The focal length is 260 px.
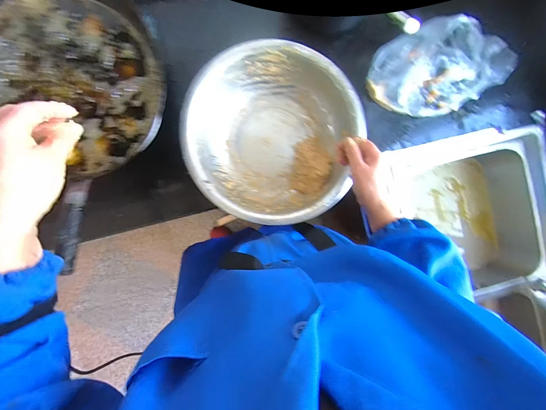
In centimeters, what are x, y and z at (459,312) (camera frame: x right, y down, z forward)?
(15.1, 8.7, 20.9)

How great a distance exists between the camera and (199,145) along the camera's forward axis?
546 mm

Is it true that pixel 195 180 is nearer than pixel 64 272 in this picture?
No

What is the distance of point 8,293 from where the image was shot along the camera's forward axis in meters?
0.212

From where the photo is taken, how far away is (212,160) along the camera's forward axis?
0.598 m

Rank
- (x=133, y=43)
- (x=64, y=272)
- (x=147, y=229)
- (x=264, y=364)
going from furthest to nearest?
(x=147, y=229)
(x=133, y=43)
(x=64, y=272)
(x=264, y=364)

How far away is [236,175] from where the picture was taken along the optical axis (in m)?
0.625

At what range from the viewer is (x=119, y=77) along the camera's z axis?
0.491 metres

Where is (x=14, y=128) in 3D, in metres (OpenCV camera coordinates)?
(-0.231, -0.068, 0.236)

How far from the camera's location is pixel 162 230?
133.7 cm

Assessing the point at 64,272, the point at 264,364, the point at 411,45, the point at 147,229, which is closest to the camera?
the point at 264,364

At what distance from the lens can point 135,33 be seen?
48.5 centimetres

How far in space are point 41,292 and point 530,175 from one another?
0.984 m

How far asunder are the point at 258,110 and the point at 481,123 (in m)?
0.569

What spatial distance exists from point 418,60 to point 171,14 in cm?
57.2

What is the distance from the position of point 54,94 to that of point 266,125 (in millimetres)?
412

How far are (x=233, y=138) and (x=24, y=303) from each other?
48.3cm

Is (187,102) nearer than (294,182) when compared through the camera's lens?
Yes

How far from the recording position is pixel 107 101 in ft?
1.604

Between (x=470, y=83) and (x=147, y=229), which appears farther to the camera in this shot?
(x=147, y=229)

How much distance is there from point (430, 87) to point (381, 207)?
0.391 meters

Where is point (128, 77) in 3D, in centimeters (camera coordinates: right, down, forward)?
(-27.0, -23.8, 49.0)

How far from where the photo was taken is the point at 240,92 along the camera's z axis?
23.66 inches
